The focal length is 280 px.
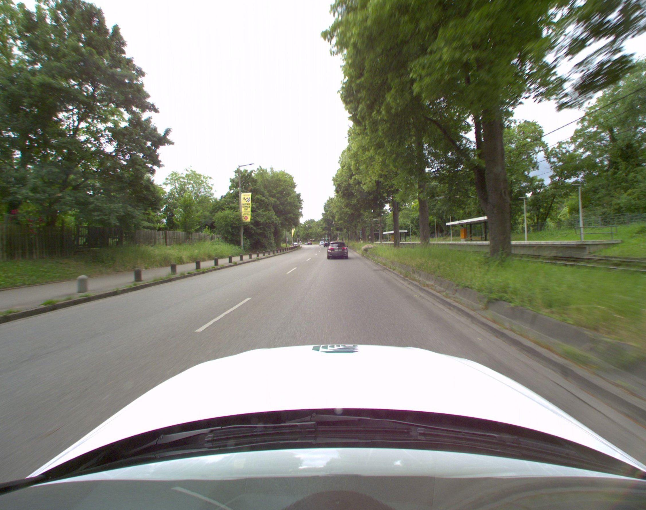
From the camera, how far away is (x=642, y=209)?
71.1 ft

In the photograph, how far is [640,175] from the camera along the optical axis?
22.8 meters

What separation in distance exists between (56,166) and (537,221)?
47.7 metres

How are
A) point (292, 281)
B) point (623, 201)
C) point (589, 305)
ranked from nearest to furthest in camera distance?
point (589, 305) < point (292, 281) < point (623, 201)

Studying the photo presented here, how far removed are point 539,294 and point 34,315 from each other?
11.1m

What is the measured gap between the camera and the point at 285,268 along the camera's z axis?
1666cm

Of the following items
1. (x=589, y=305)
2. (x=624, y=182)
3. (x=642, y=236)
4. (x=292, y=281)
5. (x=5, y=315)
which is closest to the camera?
(x=589, y=305)

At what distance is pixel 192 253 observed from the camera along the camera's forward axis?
897 inches

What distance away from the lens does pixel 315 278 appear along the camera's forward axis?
11.6m

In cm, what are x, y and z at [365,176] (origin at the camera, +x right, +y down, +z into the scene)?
(230, -426, 1495)

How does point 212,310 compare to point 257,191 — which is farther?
point 257,191

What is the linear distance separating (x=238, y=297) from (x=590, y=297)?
287 inches

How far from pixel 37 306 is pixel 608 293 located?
38.5ft

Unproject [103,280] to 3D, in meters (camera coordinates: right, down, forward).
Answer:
(-9.69, 1.07, 12.73)

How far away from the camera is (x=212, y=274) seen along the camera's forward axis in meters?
15.0

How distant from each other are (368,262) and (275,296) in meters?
12.5

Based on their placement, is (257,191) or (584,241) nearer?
(584,241)

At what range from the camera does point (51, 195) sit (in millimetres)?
12710

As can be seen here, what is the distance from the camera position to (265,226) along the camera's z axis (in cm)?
3983

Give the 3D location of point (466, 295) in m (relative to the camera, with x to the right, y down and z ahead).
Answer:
(3.26, 0.90, 6.31)

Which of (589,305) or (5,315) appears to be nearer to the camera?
(589,305)

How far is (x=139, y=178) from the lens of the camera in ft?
48.6

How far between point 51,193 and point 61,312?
8.43 m
